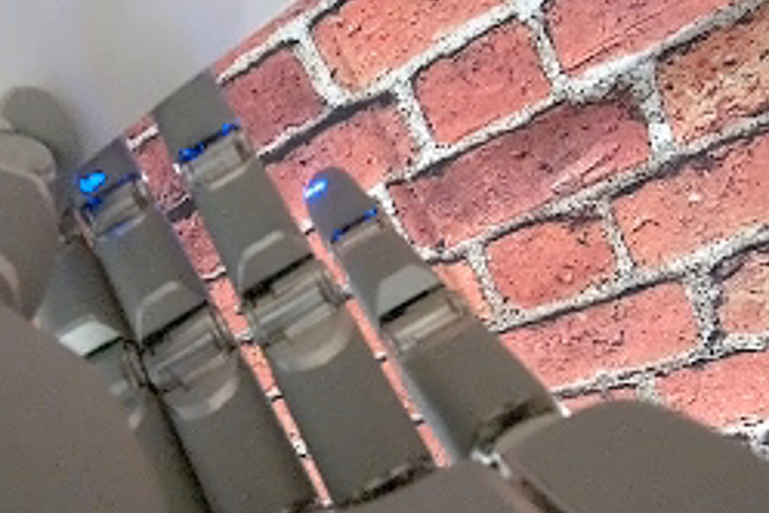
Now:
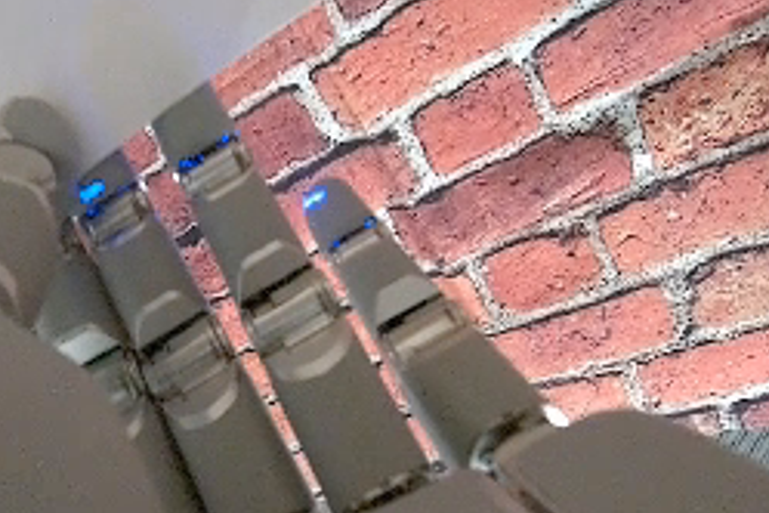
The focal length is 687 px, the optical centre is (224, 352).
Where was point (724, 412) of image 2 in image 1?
[757, 443]
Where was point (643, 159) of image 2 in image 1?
[662, 130]
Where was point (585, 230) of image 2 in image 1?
[597, 213]
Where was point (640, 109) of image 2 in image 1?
[659, 73]
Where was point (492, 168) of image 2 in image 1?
[497, 140]
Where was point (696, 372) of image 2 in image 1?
[723, 389]
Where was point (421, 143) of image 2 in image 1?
[422, 109]
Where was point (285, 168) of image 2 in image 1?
[282, 134]
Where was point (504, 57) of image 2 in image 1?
[511, 11]
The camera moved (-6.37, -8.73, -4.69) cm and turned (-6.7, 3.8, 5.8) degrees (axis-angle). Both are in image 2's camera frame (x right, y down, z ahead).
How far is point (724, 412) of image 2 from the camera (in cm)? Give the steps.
Same point in image 1: (757, 443)
Lens distortion: small, but non-square pixels can throw off triangulation
Depth by eye ≈ 60.1 cm
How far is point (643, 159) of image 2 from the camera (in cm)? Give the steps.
Same point in image 1: (662, 130)
Lens distortion: small, but non-square pixels can throw off triangulation
Depth by eye ≈ 50.4 cm
